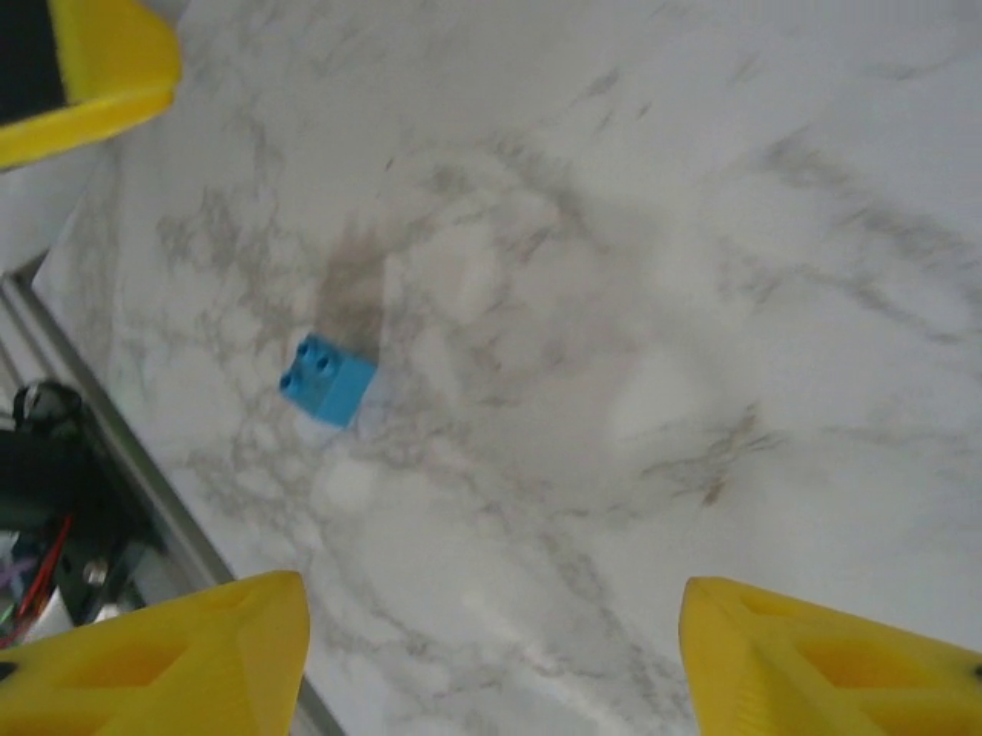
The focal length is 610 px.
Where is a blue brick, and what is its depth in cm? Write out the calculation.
Pixel: (326, 382)
Edges: (293, 365), (360, 399)
Size in pixels = √((360 - 293)² + (399 - 365)²) = 75 px
Physical size ≈ 3.4 cm
Distance from the camera = focal length · physical size / size in pixels = 610 · 3.4 / 75 = 27.7 cm
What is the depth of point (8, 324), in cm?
53.5
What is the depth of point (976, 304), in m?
0.161
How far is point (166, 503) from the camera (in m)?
0.334
